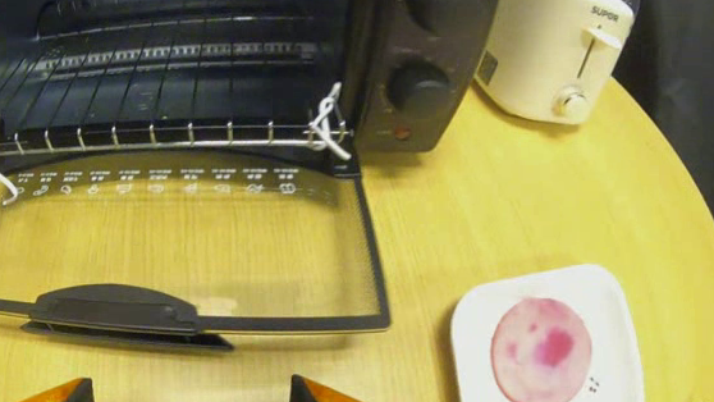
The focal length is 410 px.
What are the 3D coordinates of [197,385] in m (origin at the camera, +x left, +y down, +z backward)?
(0.069, 0.101, -0.166)

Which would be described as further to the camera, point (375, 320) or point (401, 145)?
point (401, 145)

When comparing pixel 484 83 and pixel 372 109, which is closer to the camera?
pixel 372 109

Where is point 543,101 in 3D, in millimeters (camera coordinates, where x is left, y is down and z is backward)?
(-183, -101, -344)

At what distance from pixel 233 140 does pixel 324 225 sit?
8.0 cm

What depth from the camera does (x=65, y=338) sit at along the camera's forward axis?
16.3 cm

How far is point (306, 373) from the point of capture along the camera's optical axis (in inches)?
7.25

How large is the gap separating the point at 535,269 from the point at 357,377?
14.8cm

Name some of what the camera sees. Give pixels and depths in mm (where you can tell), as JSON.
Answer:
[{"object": "wire rack", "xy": [165, 90]}, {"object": "white toaster", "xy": [555, 39]}, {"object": "handle", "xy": [114, 310], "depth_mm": 156}, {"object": "toaster oven", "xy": [204, 32]}, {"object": "food", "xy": [540, 352]}]

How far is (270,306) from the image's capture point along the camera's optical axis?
20.3cm

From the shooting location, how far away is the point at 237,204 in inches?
9.77

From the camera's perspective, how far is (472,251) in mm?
259

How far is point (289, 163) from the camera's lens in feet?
0.901

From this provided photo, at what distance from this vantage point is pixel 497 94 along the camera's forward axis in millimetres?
365

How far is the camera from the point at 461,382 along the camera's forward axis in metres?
0.190

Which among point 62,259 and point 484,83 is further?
point 484,83

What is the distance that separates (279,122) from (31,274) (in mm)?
184

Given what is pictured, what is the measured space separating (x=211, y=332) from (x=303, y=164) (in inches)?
5.80
